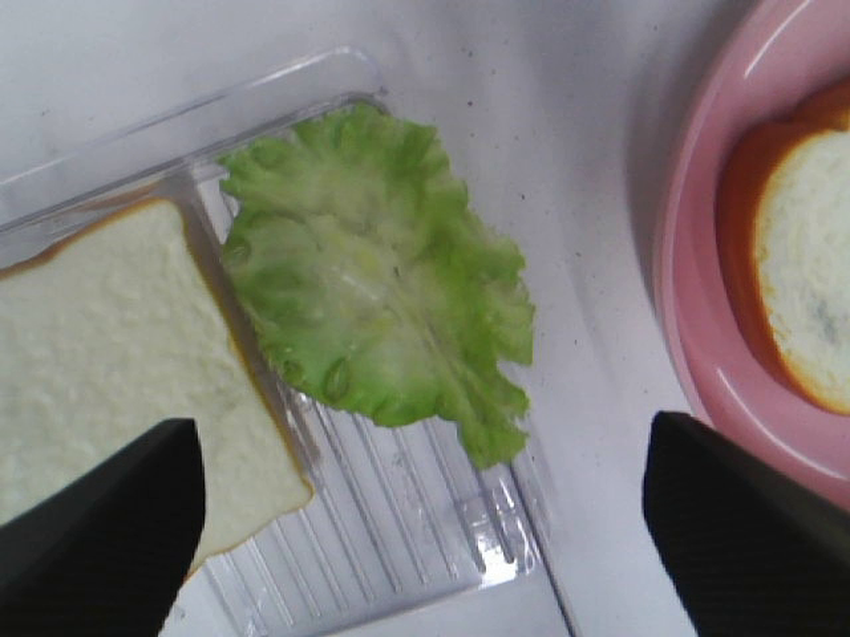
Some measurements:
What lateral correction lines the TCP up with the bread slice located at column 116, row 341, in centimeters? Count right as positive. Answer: -8.1
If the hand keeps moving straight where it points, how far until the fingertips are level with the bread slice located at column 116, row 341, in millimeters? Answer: 60
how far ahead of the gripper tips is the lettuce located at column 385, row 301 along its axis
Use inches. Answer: 3.3
